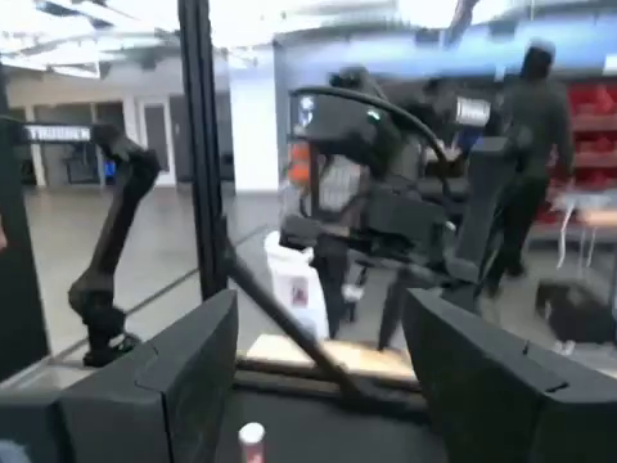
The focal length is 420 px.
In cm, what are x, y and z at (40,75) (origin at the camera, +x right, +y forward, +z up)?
(-327.6, 482.2, 190.8)

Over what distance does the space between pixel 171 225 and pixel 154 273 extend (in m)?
1.528

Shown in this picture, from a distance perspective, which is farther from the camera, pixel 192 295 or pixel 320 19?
pixel 320 19

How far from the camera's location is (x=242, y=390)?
66.7 cm

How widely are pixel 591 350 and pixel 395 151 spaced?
2.560 metres

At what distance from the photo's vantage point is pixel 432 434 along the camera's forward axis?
1.884 feet

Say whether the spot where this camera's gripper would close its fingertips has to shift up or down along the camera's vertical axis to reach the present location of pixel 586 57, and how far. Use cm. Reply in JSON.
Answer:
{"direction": "up", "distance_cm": 162.1}

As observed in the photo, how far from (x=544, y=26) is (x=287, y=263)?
355.0 centimetres

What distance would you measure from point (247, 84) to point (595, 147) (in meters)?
3.638

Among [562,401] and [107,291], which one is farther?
[107,291]

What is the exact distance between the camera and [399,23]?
14.597 feet

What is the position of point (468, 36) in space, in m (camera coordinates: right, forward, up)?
(1.603, 4.307, 1.968)

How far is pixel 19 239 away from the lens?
7.046ft

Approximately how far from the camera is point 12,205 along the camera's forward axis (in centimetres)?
210.0

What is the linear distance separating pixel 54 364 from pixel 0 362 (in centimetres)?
29.4

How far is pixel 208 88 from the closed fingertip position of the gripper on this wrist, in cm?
52.7

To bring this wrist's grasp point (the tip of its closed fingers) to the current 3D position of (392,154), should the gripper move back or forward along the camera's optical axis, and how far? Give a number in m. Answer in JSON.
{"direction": "forward", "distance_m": 0.270}

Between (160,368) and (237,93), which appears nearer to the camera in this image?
(160,368)

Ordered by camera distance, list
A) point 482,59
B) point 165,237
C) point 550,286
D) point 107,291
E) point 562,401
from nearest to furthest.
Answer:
point 562,401 < point 107,291 < point 550,286 < point 482,59 < point 165,237

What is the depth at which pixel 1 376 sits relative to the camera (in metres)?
2.070

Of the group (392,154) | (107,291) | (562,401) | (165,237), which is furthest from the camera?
(165,237)

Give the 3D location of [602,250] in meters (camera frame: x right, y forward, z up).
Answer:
(2.274, 3.375, -0.146)

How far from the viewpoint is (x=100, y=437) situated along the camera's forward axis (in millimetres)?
40

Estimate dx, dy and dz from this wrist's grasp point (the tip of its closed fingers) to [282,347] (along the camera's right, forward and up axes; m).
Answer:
(-0.053, 0.657, -0.196)

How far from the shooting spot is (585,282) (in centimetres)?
298.3

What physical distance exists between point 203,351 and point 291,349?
0.716 m

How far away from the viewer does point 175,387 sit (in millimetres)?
60
